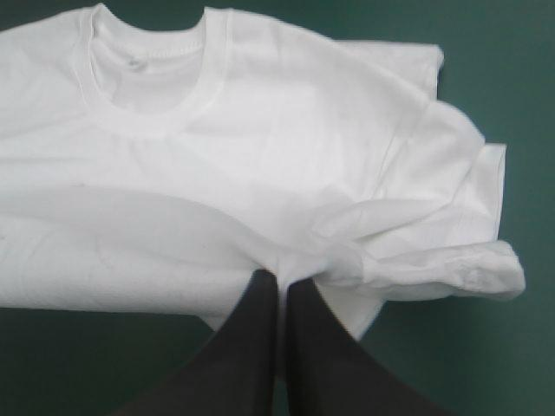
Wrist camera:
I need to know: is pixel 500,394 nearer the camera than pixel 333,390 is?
no
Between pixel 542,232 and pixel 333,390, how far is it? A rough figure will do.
~25 centimeters
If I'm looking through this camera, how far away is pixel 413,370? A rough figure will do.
~27 centimeters
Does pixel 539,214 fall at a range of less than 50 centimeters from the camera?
yes
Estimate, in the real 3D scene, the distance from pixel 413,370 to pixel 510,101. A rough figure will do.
~18 centimeters
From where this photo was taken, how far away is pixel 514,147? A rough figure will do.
~27 centimeters
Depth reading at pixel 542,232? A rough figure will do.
~26 centimeters
